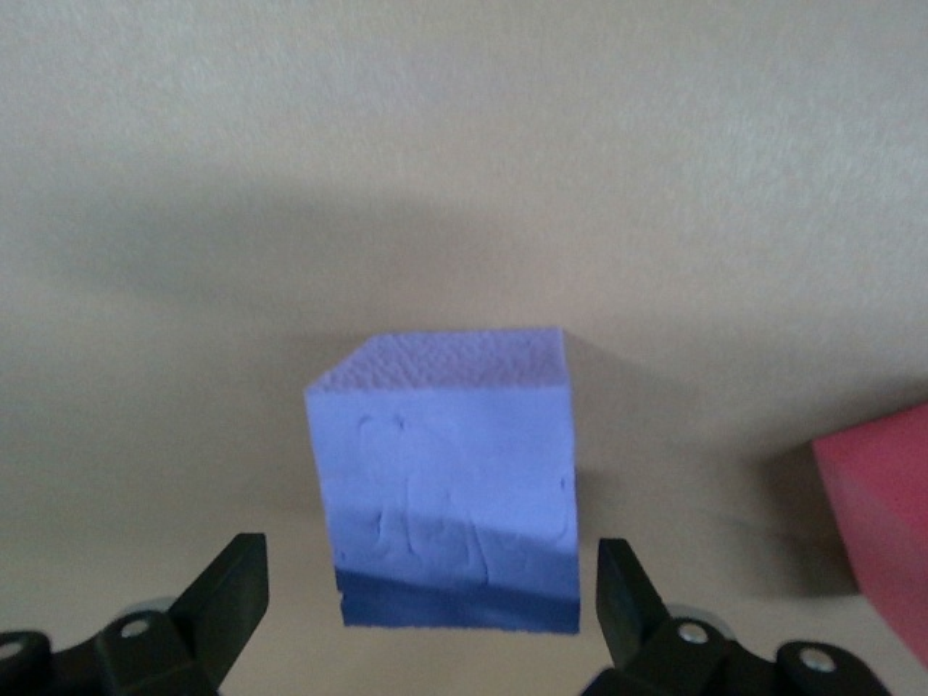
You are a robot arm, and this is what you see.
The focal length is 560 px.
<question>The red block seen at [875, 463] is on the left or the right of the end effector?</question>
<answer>right</answer>
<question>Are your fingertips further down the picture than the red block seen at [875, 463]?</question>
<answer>yes</answer>
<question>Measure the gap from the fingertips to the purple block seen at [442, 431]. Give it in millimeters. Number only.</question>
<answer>61</answer>
